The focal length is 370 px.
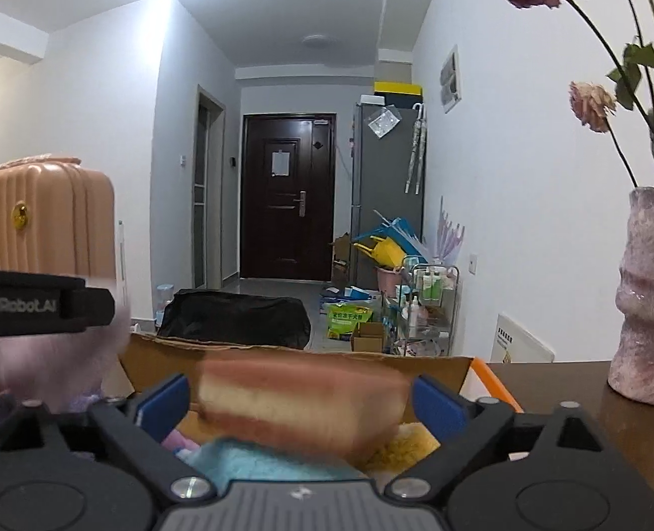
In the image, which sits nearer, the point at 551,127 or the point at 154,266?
the point at 551,127

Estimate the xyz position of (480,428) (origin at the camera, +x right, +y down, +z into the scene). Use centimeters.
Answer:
(3.6, 3.7, 7.6)

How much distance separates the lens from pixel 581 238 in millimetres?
770

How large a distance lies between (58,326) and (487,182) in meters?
1.590

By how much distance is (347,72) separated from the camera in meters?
3.945

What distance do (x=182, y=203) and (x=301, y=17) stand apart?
1981 mm

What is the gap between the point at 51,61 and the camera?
2.224 meters

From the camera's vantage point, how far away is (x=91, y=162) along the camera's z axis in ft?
7.662

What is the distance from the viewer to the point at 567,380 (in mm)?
367

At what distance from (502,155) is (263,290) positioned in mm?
3345

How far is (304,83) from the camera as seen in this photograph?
13.725 feet

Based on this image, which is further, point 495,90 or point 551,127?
point 495,90

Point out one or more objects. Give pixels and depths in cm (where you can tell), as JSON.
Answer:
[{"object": "light blue cloth", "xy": [261, 464], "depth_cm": 12.2}, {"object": "orange-edged cardboard box", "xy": [448, 364], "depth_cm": 27.0}, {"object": "towel", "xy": [51, 359]}, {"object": "brown table", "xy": [599, 415]}, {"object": "yellow sponge", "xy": [402, 445], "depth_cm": 17.5}]

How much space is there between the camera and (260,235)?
4.551 meters

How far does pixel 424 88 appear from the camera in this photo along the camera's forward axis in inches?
104.21

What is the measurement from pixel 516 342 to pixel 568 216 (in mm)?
456

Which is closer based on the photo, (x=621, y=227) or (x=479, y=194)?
(x=621, y=227)

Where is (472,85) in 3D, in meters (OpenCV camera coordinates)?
(0.699, -0.865, 1.543)
